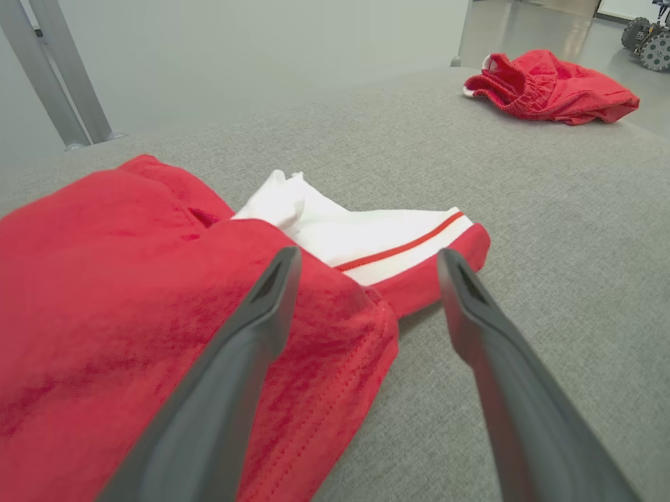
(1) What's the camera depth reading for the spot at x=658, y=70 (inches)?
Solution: around 72.9 inches
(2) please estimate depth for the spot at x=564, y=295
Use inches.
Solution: around 8.0 inches
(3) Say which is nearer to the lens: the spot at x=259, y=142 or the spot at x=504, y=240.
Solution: the spot at x=504, y=240
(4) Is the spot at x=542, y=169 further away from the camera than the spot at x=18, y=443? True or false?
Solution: true
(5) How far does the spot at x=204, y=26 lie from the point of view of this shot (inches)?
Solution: around 23.6 inches
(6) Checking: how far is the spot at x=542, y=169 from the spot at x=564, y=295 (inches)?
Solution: around 5.8 inches
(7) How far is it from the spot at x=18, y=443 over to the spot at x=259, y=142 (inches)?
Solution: around 10.6 inches
